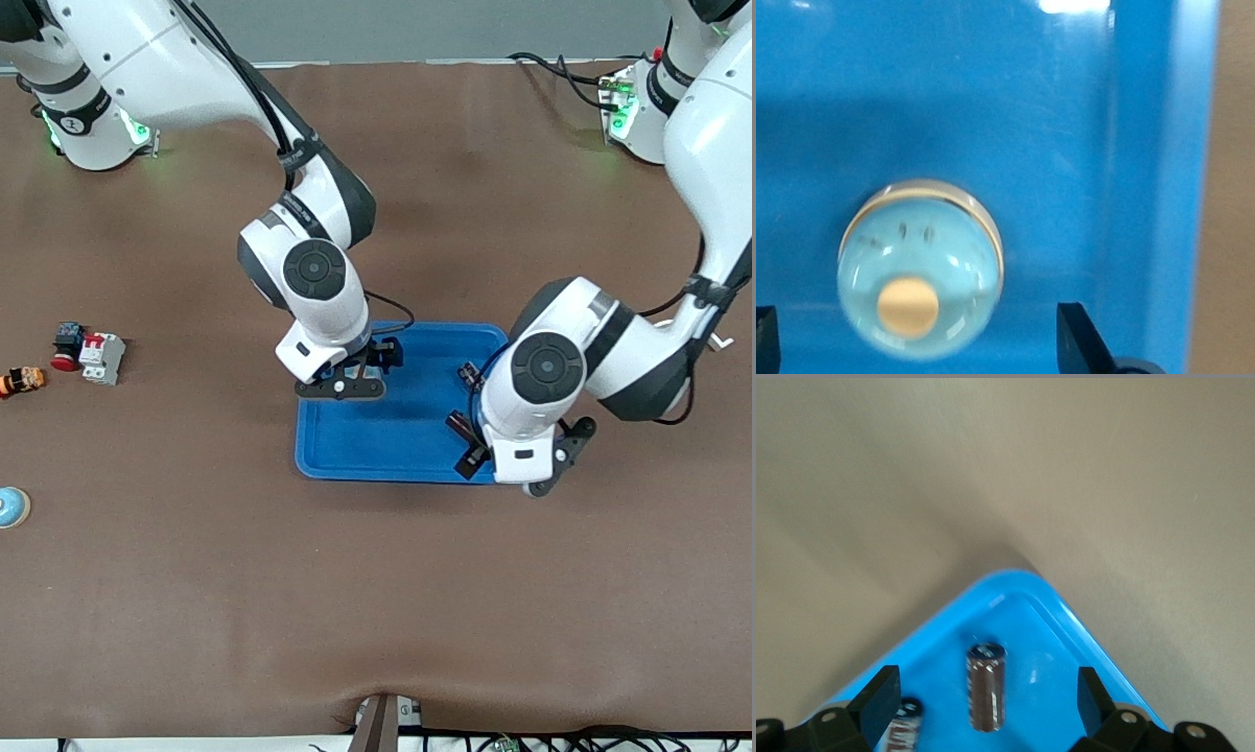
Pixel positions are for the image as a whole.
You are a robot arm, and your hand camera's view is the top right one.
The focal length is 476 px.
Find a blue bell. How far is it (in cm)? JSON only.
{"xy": [919, 267], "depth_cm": 15.5}
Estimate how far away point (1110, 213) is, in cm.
18.4
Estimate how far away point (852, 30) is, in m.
0.184
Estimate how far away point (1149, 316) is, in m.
0.168
